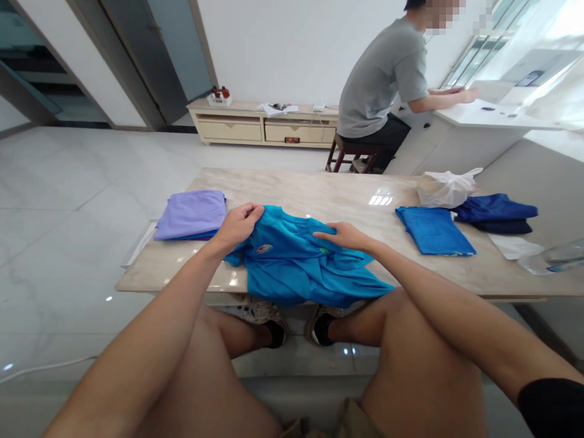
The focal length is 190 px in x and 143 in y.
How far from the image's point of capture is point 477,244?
0.613 m

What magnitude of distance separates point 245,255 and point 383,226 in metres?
0.479

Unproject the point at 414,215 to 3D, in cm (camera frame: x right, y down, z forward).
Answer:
(43.5, -1.8, 66.7)

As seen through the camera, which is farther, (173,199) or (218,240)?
(173,199)

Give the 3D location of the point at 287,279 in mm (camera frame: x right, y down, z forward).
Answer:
(-12, 204, 479)

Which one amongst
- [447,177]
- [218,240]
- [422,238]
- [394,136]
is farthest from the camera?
[394,136]

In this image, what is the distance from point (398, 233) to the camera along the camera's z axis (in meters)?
0.630

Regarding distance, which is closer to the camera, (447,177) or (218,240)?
(218,240)

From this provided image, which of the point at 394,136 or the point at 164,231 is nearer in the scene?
the point at 164,231

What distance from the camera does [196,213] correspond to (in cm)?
61.0

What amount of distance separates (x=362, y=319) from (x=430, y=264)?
0.298 m

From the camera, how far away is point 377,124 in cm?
106.4

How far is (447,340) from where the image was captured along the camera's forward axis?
0.835 ft

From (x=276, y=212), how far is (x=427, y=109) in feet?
3.534

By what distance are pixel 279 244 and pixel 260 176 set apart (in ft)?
1.751

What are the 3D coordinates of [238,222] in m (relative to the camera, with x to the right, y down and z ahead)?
(-0.098, 0.008, 0.351)

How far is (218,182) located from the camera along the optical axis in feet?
2.674

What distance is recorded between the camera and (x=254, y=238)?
0.423 meters

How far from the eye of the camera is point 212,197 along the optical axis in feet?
2.108

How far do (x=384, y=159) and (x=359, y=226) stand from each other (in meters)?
1.030

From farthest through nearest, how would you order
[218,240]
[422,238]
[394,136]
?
[394,136] → [422,238] → [218,240]

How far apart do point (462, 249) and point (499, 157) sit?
2.565ft

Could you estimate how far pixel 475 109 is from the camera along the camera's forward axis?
952 mm
